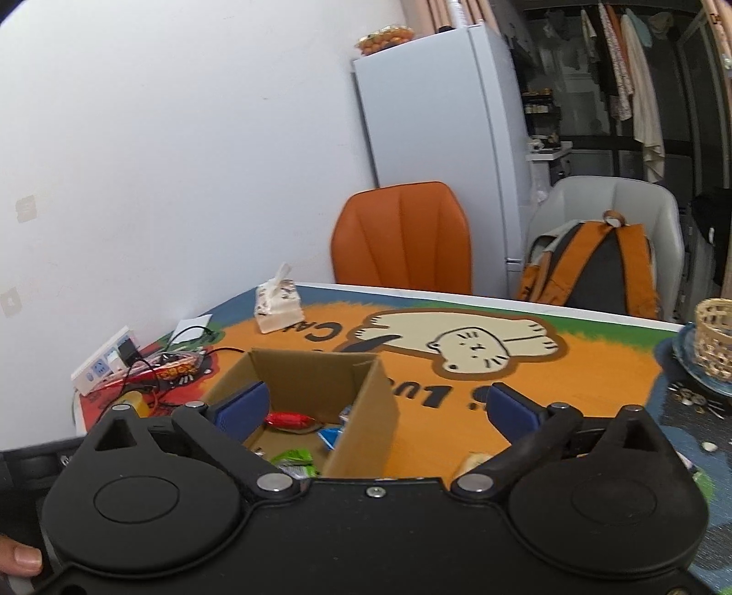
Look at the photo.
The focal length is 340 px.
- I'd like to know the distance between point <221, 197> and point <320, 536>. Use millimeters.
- I'd say 942 millimeters.
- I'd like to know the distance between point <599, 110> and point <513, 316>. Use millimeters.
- I'd say 2976 millimeters.
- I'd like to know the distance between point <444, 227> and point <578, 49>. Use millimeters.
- I'd say 2983 millimeters.
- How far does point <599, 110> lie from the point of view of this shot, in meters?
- Maybe 2.189 meters.
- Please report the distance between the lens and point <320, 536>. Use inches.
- Around 1.7 inches.
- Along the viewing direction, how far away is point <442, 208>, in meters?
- Close to 1.078 meters.
